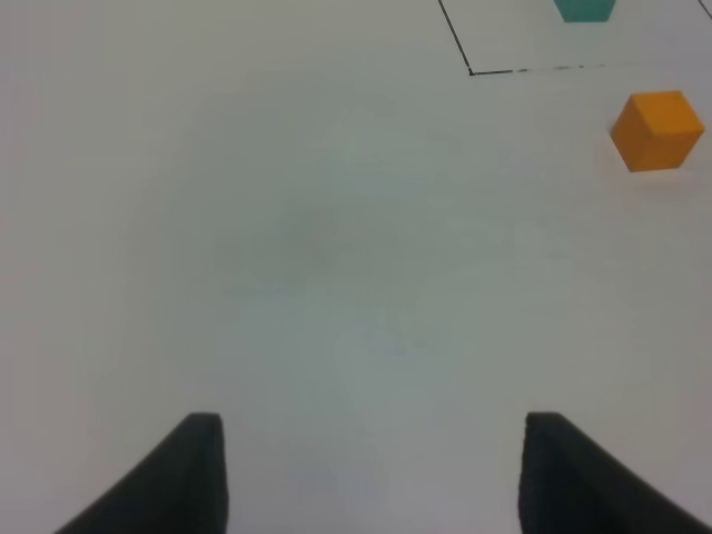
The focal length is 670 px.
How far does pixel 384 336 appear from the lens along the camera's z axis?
1.296ft

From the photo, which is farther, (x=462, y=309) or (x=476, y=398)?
(x=462, y=309)

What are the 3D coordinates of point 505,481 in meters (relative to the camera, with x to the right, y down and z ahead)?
(0.078, 0.112, 0.351)

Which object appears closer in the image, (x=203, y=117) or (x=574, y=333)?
(x=574, y=333)

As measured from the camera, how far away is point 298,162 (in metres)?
0.469

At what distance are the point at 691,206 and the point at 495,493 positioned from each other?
25.0cm

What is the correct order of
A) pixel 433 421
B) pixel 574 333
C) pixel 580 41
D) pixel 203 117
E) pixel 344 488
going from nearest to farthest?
1. pixel 344 488
2. pixel 433 421
3. pixel 574 333
4. pixel 203 117
5. pixel 580 41

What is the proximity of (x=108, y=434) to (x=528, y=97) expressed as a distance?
0.376 metres

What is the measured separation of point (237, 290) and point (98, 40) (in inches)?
10.19

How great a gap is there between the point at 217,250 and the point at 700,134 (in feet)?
1.073

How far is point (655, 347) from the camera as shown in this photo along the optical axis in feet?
1.315

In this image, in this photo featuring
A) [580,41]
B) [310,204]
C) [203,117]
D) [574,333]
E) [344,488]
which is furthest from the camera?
[580,41]

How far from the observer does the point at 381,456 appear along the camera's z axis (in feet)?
1.164

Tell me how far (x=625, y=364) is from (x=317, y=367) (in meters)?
0.178

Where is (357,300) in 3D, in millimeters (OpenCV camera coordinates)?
(2, 23, 408)

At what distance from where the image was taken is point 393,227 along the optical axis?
0.441 meters

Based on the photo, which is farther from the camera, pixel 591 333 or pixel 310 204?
pixel 310 204

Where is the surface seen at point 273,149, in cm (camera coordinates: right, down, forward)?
(-5.7, -8.0, 47.5)

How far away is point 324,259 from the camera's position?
423 millimetres

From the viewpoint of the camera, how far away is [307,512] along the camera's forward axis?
1.104ft

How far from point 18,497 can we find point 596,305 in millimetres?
334

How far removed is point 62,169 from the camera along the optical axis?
454 millimetres

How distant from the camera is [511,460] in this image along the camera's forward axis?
35.7cm
